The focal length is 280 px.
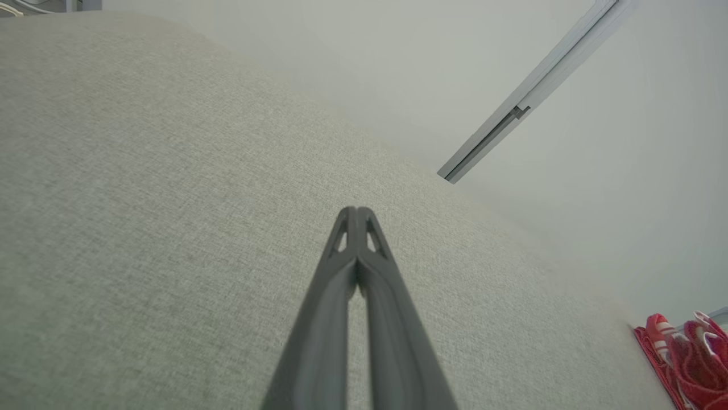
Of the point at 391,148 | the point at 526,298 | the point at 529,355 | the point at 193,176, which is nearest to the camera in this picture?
the point at 193,176

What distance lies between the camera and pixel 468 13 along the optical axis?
1.863ft

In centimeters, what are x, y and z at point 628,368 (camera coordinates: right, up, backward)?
(33.4, -21.9, -33.2)

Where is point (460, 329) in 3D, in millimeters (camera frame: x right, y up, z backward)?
(81, -111, -230)

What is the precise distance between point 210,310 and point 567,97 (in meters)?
0.782

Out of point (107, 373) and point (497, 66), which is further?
point (497, 66)

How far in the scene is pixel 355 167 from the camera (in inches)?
12.66

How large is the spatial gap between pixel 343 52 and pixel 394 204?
1.601 feet

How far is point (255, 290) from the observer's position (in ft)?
0.549

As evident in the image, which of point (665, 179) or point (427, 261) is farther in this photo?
point (665, 179)

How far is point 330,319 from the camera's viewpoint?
6.3 centimetres

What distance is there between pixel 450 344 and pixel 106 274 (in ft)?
0.740

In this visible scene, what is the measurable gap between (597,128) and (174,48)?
2.780 feet

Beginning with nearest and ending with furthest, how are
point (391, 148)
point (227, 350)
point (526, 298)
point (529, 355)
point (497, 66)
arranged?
1. point (227, 350)
2. point (529, 355)
3. point (526, 298)
4. point (391, 148)
5. point (497, 66)

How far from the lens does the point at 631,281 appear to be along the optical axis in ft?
2.921

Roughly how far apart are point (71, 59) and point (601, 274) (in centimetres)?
128.5

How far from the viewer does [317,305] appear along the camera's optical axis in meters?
0.064

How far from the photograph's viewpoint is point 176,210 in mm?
176

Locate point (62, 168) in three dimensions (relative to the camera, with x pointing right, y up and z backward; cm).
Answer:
(-17.9, 1.6, -15.8)

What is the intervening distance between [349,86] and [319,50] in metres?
0.104

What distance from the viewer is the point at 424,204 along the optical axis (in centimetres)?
34.3

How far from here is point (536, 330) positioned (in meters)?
0.280
